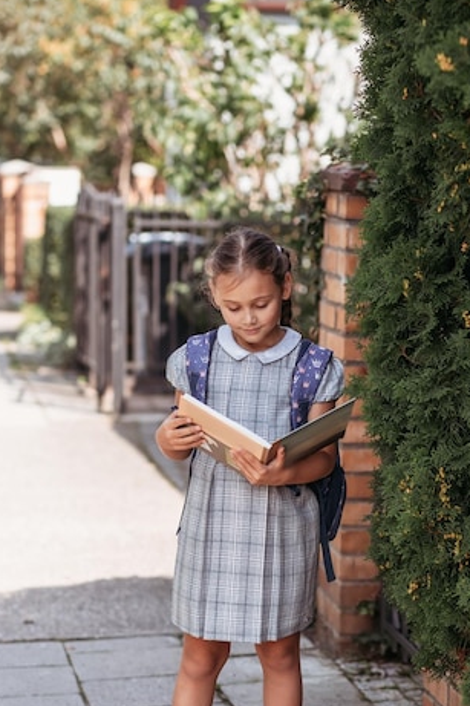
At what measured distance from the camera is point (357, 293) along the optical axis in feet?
13.1

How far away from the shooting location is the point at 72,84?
2366 centimetres

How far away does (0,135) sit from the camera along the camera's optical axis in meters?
29.6

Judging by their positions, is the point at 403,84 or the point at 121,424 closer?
the point at 403,84

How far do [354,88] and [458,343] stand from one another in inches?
296

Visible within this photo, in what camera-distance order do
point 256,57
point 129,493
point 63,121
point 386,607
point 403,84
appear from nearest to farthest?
1. point 403,84
2. point 386,607
3. point 129,493
4. point 256,57
5. point 63,121

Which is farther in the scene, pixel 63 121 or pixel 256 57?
pixel 63 121

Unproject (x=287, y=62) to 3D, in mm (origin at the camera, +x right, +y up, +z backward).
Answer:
(396, 2210, -11751)

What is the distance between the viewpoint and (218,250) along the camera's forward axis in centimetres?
387

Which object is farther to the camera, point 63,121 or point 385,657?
point 63,121

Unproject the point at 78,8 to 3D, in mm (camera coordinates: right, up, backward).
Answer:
(-2358, 5203, -23430)

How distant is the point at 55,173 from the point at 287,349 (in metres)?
15.6

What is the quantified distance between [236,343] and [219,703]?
1490 mm

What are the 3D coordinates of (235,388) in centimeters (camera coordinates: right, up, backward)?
(0, -9, -398)

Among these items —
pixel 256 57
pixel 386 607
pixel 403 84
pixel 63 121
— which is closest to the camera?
pixel 403 84

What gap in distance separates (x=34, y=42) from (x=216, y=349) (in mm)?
20229

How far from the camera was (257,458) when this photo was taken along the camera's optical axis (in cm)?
363

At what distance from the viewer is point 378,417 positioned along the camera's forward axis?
3988 mm

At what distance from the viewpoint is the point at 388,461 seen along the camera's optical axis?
4.01 metres

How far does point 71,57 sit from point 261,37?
12.7 metres

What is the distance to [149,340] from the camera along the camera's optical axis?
11.2 meters

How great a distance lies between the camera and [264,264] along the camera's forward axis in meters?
3.82

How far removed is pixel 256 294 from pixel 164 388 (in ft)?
24.2
